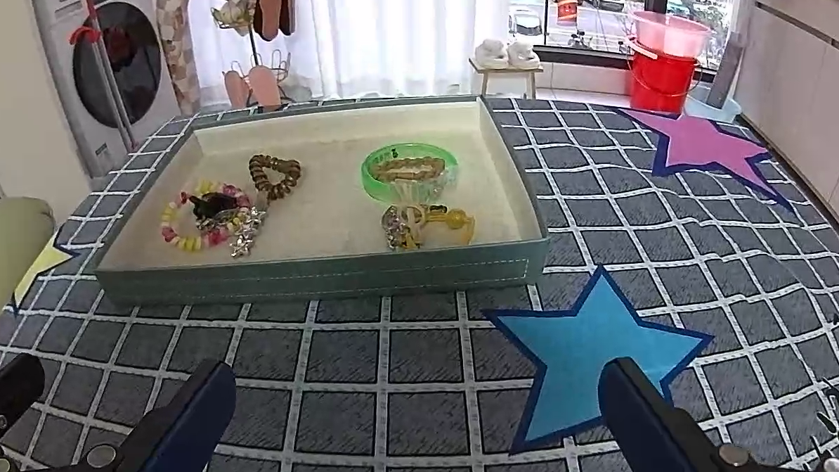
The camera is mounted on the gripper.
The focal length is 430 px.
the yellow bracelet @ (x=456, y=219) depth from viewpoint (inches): 11.2
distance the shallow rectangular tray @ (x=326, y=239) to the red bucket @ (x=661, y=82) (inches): 70.8
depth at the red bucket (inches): 60.5
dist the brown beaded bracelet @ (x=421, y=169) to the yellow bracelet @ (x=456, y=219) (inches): 2.3
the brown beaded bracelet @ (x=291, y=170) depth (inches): 12.5
